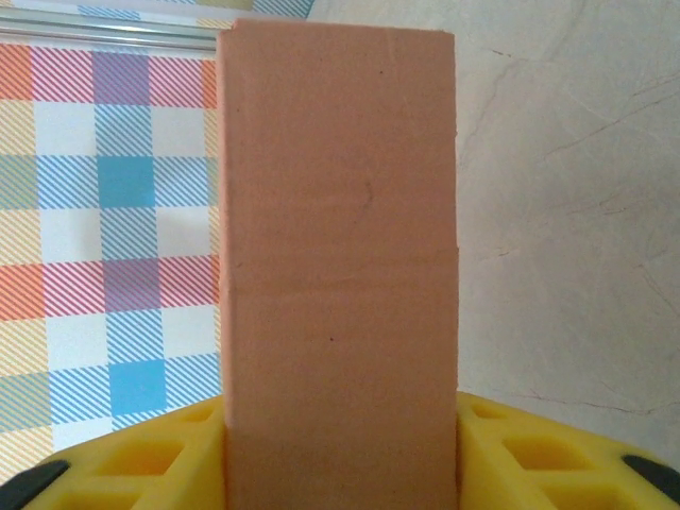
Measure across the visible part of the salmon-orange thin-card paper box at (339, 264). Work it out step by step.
True size ≈ 4.1 cm
Endpoints: (221, 266), (457, 263)
Size in pixels = √((457 - 221)² + (266 - 263)²) = 236 px
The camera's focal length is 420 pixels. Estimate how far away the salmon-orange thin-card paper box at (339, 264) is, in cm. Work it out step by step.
Distance = focal length · true size / size in pixels = 420 · 4.1 / 236 = 7.3 cm
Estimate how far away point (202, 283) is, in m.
0.737
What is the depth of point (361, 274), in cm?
7.3
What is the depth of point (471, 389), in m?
0.280
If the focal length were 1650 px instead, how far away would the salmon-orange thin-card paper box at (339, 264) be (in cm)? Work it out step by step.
Distance = focal length · true size / size in pixels = 1650 · 4.1 / 236 = 28.7 cm
